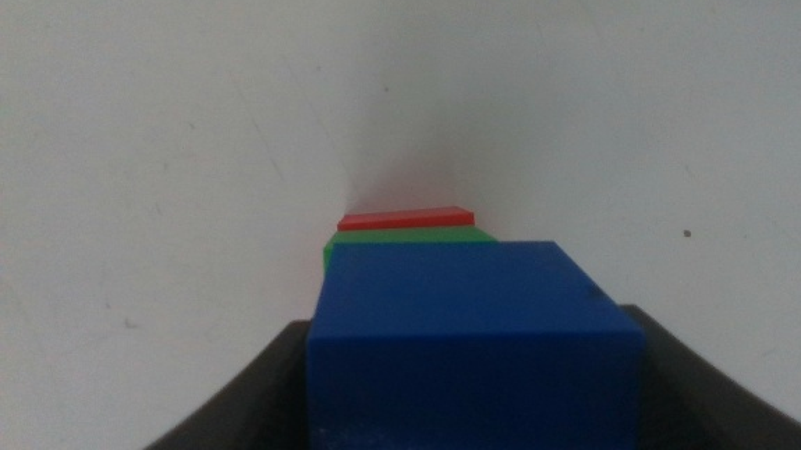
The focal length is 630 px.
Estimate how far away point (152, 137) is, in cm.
26.9
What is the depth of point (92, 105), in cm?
26.7
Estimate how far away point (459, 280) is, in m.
0.138
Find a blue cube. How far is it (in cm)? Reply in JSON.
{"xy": [475, 347], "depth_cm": 10.6}
